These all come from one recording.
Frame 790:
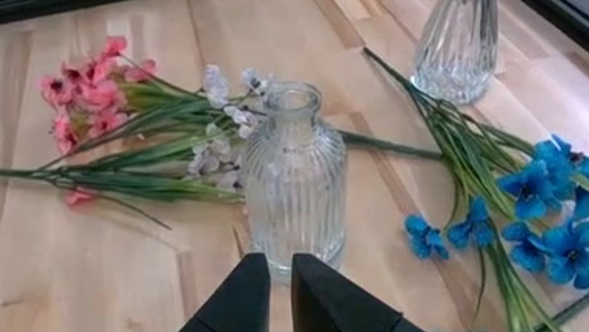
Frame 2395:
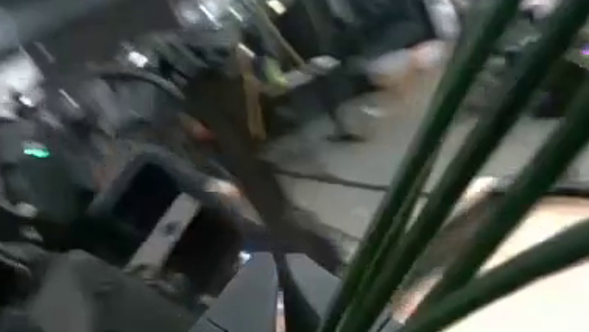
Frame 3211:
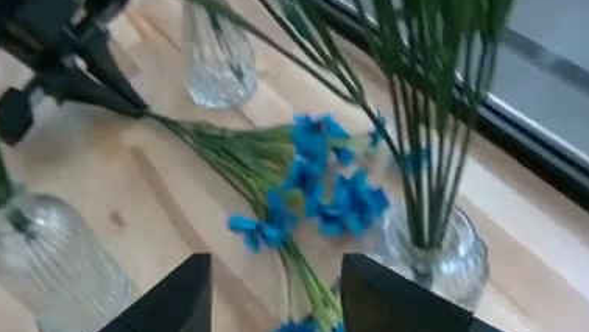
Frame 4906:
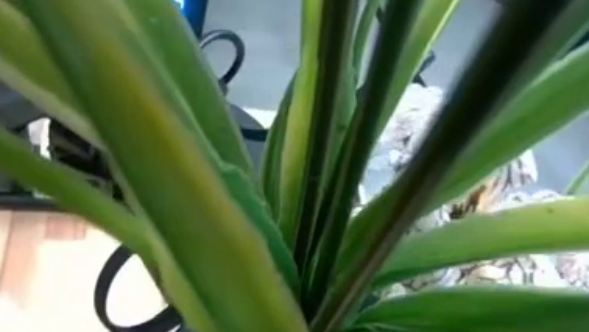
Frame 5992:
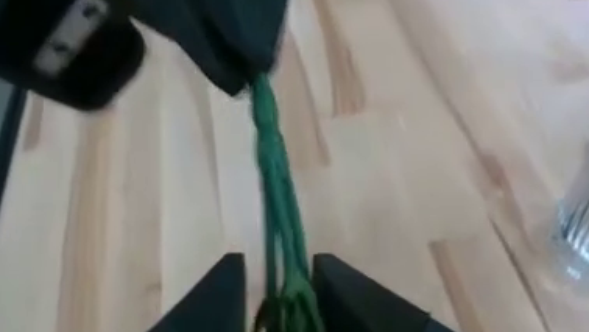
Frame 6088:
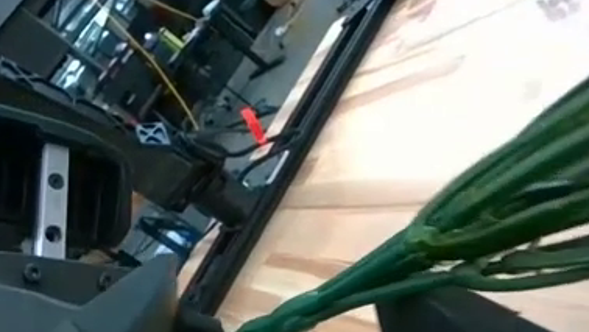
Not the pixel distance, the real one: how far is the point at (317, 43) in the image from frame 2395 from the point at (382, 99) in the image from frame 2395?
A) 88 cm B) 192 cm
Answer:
A)
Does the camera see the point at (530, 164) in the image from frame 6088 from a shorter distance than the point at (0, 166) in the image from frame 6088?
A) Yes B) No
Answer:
A)
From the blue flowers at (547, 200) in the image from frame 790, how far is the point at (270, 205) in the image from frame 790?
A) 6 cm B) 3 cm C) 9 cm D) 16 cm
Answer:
D)
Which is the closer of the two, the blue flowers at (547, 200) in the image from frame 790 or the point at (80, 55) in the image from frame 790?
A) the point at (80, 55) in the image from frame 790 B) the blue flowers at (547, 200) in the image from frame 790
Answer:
B)
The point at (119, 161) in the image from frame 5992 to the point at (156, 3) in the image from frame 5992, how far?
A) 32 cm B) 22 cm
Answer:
A)
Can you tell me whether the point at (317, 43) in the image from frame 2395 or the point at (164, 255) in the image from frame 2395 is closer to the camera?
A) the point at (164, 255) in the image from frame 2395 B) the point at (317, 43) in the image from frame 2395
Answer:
A)
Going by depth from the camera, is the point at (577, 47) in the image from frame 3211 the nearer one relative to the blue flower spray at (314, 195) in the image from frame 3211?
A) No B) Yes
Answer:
A)
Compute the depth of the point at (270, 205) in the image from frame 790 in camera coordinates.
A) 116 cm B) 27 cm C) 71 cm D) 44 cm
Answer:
B)
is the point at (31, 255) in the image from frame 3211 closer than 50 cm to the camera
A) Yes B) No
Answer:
A)
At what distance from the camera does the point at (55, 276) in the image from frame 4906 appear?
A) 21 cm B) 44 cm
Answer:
B)
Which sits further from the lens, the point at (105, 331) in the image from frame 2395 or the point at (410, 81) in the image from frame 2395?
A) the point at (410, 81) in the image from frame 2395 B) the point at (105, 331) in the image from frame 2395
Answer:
A)
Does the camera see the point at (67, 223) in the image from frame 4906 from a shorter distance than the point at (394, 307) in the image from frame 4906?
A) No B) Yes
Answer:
A)
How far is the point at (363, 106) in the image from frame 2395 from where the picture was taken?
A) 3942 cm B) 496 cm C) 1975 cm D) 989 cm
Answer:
B)
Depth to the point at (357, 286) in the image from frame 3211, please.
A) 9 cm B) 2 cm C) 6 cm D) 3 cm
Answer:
A)
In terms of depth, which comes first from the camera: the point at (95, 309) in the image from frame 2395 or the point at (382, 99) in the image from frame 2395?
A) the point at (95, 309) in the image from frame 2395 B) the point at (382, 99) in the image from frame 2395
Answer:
A)
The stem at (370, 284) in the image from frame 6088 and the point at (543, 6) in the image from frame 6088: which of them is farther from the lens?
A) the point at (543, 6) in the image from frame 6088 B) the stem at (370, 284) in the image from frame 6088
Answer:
A)
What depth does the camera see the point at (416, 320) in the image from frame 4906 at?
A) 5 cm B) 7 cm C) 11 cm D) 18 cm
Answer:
B)
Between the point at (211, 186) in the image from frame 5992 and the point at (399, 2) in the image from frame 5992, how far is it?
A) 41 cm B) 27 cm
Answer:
B)
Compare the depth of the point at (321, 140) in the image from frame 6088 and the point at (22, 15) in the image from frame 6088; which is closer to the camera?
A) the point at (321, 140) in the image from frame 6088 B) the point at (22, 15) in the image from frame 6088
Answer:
A)
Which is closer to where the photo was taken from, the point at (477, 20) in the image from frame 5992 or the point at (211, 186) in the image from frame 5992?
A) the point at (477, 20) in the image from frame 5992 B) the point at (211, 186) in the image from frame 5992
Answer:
B)
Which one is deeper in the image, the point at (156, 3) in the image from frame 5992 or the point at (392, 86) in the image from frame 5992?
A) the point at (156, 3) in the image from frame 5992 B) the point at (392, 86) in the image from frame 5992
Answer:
B)
